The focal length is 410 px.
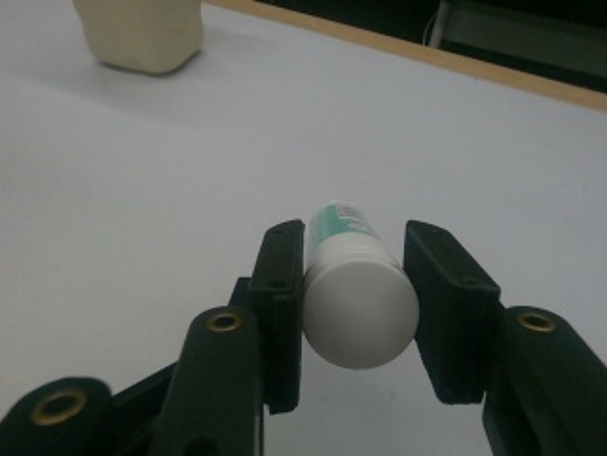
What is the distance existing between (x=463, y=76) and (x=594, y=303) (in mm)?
264

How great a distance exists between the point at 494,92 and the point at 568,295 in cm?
23.6

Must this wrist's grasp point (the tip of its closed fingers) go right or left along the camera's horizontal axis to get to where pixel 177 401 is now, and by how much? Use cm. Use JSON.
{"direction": "left", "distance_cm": 2.6}

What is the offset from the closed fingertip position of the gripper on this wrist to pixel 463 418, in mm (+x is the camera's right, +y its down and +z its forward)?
(55, 71, 54)

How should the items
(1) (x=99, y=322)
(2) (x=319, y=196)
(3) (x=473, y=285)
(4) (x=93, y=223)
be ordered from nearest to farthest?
(3) (x=473, y=285), (1) (x=99, y=322), (4) (x=93, y=223), (2) (x=319, y=196)

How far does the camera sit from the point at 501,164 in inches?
11.77

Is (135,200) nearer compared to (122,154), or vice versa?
(135,200)

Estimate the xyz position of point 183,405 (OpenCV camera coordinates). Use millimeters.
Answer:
(-15, 22, 50)

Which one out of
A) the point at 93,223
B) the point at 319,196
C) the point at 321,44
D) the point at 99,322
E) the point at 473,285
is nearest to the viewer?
the point at 473,285

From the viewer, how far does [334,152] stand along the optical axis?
29.4cm

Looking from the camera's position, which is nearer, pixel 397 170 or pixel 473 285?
pixel 473 285

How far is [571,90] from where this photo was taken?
0.44m

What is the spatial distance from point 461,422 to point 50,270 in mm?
202

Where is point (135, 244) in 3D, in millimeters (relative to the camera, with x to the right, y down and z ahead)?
(-89, 9, 221)

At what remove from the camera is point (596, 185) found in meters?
0.29

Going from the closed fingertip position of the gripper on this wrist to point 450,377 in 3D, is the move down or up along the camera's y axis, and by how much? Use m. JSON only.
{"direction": "down", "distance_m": 0.021}

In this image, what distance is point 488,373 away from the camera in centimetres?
7.1

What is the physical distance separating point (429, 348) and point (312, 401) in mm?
100

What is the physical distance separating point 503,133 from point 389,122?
0.305ft

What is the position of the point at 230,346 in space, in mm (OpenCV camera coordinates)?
(-11, 18, 61)

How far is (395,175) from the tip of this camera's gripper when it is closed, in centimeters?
18.0

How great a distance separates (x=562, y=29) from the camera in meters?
1.43

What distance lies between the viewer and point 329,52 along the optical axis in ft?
1.36

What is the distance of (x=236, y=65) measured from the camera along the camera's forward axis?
381 millimetres

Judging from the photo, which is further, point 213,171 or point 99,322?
point 213,171

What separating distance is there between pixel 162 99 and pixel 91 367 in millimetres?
226

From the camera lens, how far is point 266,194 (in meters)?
0.26
